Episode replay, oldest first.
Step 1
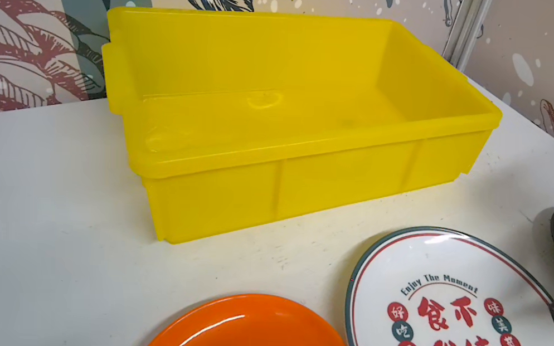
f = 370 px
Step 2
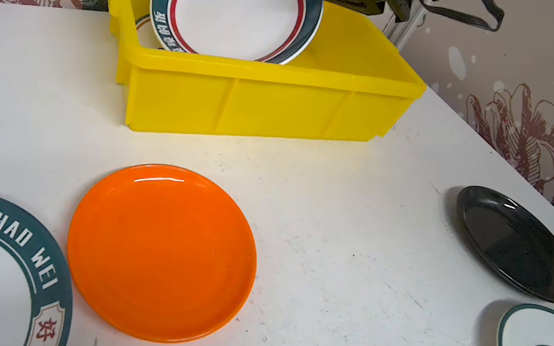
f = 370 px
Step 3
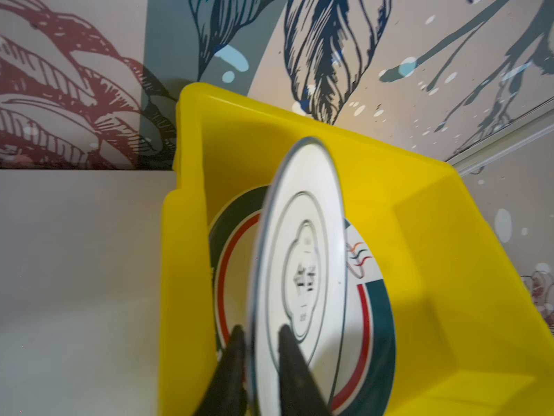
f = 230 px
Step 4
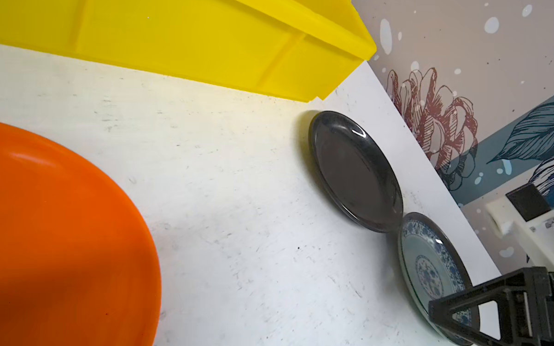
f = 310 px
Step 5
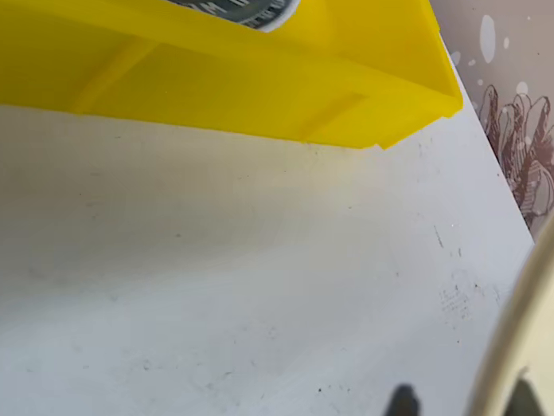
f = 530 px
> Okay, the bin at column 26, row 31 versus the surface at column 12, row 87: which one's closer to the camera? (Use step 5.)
The bin at column 26, row 31.
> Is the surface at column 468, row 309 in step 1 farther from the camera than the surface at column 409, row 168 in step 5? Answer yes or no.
No.
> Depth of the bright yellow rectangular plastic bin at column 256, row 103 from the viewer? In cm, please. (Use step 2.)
39.9cm.
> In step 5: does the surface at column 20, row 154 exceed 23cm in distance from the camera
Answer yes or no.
Yes.
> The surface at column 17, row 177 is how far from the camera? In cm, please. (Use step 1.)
39.1cm.
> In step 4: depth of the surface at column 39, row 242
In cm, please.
15.5cm.
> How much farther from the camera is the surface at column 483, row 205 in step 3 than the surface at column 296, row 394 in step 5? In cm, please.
21.4cm.
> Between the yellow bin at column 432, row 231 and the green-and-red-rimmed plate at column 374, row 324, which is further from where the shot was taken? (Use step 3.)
The yellow bin.
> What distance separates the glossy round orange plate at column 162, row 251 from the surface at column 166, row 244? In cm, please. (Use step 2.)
0.7cm.
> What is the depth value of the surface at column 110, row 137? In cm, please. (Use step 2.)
34.9cm.
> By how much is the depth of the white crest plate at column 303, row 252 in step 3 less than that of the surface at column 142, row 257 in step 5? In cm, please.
16.1cm.
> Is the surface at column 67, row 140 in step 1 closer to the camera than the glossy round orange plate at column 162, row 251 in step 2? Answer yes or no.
No.
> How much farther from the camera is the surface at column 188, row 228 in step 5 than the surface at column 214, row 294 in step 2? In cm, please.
4.9cm.
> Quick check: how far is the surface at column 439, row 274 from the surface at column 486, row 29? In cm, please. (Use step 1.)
56.3cm.
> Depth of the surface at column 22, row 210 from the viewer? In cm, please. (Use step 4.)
15.7cm.
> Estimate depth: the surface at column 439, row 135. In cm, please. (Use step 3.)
44.6cm.
